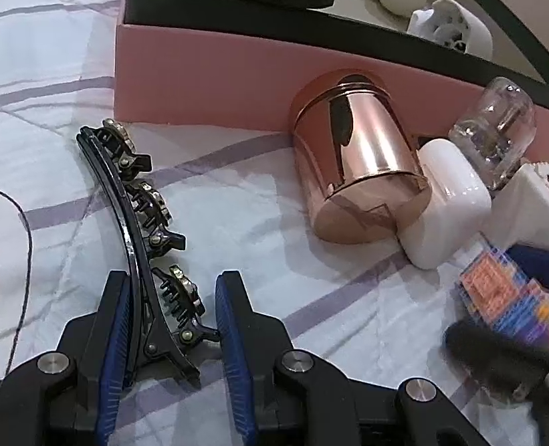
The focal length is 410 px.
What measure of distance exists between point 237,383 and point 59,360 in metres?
0.039

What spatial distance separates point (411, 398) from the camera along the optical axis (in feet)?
0.252

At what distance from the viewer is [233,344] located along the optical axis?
0.094 meters

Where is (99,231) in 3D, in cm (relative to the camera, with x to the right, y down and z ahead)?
(-5.5, 0.3, 12.2)

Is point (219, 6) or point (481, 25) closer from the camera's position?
point (219, 6)

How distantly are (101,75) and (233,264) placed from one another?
0.336 ft

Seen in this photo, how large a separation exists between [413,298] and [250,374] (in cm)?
9.1

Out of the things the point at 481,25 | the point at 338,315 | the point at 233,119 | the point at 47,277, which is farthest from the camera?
the point at 481,25

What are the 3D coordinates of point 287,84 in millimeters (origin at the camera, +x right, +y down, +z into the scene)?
(6, -53, 154)

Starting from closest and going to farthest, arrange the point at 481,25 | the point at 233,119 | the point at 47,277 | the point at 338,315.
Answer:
the point at 47,277 < the point at 338,315 < the point at 233,119 < the point at 481,25

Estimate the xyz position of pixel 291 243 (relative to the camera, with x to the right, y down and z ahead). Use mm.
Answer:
(6, 7, 146)

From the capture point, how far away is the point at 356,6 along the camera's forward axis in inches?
11.02

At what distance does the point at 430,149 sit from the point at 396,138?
0.022m

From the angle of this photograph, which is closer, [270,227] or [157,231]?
[157,231]

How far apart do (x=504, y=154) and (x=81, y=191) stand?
0.590ft

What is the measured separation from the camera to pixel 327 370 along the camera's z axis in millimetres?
84

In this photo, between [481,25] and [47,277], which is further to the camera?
[481,25]

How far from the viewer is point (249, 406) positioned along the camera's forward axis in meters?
0.076

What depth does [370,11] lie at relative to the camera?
0.281 meters

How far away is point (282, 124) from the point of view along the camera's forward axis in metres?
0.170

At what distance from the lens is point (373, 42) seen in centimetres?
14.5

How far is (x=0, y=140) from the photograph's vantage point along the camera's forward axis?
4.89 inches

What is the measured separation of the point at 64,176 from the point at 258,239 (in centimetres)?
7.1
